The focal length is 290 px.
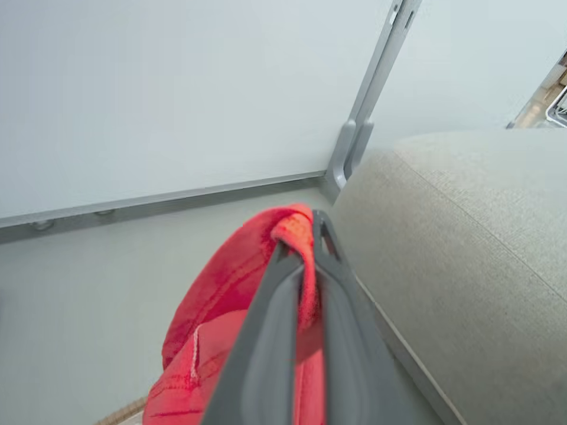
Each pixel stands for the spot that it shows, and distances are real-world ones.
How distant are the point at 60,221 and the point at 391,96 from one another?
0.82 metres

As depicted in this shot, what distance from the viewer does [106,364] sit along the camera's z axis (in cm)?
43.7

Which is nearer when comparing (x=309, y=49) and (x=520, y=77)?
(x=309, y=49)

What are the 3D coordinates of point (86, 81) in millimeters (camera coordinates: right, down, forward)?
(-278, -186, 408)

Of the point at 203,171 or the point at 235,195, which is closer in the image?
the point at 203,171

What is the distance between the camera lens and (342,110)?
0.69m

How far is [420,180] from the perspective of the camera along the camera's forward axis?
0.41 m

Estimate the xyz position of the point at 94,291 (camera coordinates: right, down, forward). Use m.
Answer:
(-0.324, 0.137, 0.511)

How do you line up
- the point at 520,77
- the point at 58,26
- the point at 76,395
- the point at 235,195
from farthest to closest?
the point at 520,77, the point at 235,195, the point at 76,395, the point at 58,26

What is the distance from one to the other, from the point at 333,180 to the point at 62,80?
0.62 m

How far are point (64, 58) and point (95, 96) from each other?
0.200 ft

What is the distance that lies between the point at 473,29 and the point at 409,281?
0.73 metres

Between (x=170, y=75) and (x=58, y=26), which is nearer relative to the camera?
(x=58, y=26)

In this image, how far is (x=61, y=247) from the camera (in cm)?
55.3

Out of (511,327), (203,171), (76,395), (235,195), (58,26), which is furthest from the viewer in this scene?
(235,195)

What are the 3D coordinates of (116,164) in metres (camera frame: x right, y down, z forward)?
(-0.293, -0.084, 0.515)

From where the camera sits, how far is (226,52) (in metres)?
0.47

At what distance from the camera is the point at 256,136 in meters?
0.62

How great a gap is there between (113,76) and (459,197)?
0.52 metres

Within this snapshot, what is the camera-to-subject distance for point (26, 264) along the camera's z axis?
51.5 cm

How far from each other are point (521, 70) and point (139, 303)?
137.8 cm

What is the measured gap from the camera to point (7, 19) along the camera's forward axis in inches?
12.67

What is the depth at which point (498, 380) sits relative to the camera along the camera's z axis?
322 mm
